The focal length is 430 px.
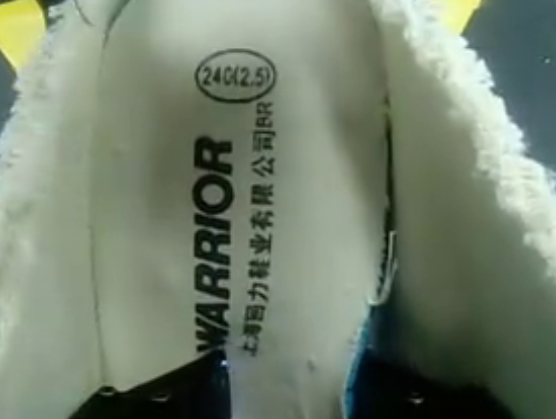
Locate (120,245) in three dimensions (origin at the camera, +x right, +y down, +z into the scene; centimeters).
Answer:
(-3.9, 0.9, 10.0)

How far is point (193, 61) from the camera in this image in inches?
3.79

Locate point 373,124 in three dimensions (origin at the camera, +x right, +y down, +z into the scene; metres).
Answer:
(0.022, -0.019, 0.095)

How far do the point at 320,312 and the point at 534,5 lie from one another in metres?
0.11

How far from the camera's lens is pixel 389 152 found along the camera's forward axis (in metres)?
0.09

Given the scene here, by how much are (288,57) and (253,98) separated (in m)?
0.01

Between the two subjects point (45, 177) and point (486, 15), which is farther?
point (486, 15)

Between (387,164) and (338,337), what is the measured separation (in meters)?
0.04

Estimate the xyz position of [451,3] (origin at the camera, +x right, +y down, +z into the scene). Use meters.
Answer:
(0.036, -0.044, 0.077)

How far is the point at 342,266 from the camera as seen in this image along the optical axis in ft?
0.32

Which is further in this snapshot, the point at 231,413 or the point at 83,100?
the point at 231,413

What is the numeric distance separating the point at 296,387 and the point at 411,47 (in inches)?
3.26

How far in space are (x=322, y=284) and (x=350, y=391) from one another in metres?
0.03

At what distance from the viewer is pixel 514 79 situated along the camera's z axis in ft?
0.35

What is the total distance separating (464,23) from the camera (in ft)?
0.26

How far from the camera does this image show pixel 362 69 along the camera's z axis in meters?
0.09

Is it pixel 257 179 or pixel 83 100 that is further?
pixel 257 179

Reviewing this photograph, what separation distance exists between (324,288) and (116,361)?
0.185ft

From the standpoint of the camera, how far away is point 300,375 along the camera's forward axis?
10.1 cm

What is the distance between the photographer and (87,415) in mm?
72

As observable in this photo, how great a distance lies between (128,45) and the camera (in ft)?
0.31
